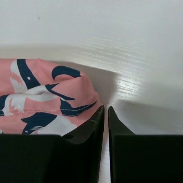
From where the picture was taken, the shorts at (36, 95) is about 15 cm away.
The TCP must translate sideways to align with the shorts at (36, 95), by 7 cm left.
